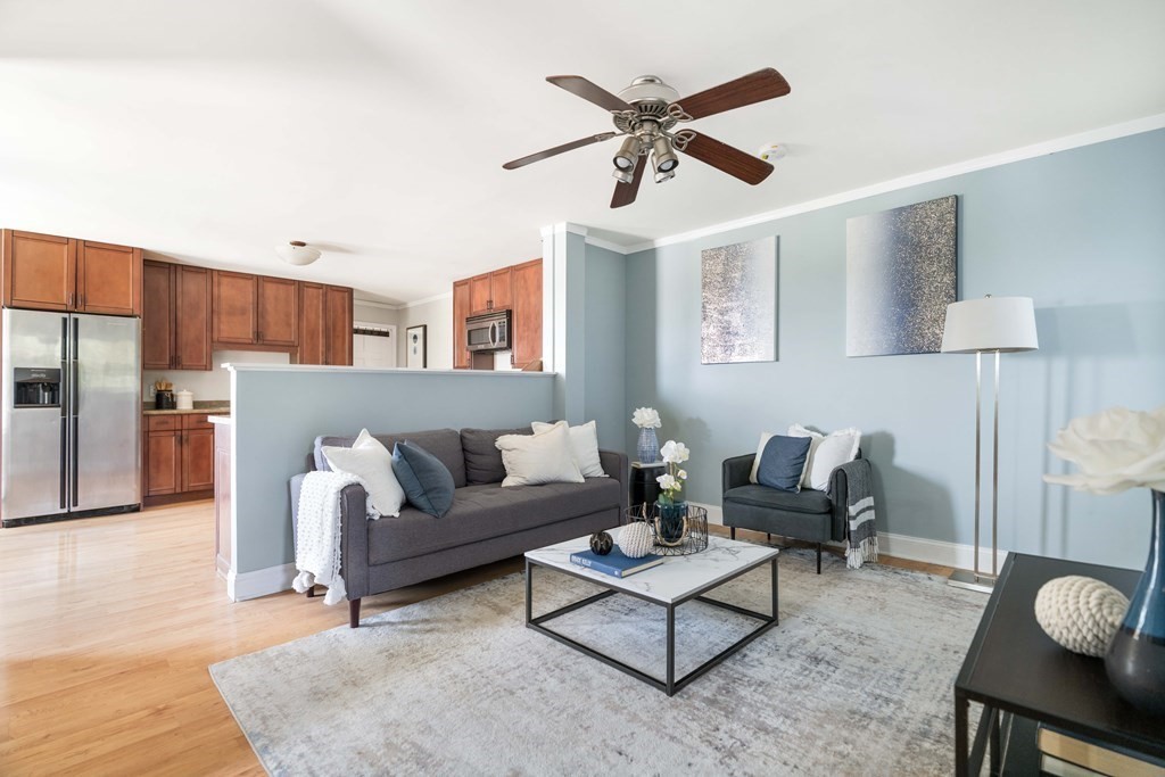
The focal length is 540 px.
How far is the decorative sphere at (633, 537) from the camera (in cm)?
229.7
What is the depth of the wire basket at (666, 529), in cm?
251.4
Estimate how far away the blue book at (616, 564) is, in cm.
224.2
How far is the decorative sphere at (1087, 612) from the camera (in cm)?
122.5
